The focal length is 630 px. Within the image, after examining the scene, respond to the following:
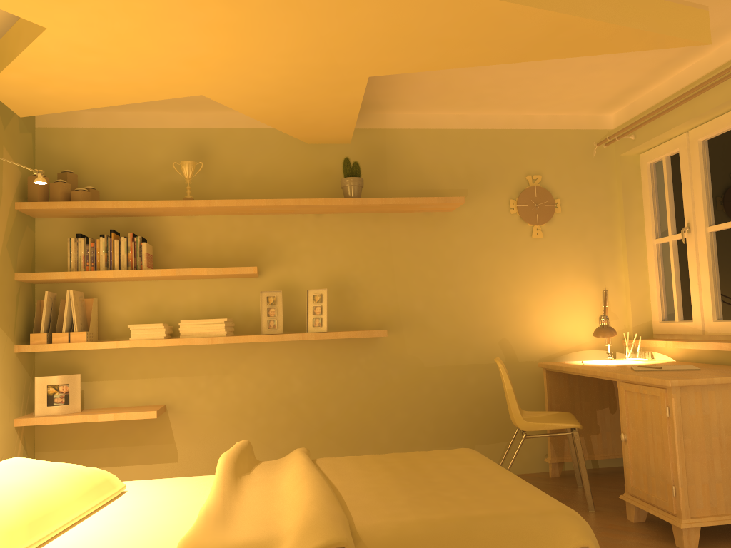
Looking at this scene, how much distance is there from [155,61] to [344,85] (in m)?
0.86

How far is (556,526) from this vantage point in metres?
1.85

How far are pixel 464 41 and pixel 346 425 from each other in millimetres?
2427

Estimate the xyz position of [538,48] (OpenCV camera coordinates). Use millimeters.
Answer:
(738, -960, 2700)

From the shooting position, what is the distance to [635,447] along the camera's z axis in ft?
9.94

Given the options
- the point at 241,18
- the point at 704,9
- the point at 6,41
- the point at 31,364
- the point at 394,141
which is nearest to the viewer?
the point at 241,18

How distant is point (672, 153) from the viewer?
4010 millimetres

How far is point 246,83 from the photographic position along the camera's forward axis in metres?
2.94

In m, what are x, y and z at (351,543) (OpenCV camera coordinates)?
(-0.04, 0.72, 1.69)

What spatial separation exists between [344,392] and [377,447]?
0.41 meters

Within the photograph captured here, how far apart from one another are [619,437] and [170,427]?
283cm

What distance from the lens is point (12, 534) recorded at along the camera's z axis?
5.94ft

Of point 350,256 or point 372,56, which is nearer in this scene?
point 372,56

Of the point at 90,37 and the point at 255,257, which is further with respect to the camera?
the point at 255,257

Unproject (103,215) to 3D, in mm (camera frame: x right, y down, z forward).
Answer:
(-1592, -354, 3853)

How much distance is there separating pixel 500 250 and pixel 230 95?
206 cm

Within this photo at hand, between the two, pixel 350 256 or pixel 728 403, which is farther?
pixel 350 256

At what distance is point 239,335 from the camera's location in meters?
3.84

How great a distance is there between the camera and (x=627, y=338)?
4060 millimetres

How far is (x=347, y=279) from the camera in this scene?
4076mm

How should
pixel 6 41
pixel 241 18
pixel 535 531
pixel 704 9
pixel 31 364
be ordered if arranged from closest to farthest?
pixel 535 531 → pixel 241 18 → pixel 6 41 → pixel 704 9 → pixel 31 364

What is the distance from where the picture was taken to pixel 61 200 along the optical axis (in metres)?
3.62

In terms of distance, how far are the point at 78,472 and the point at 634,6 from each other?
2806 millimetres
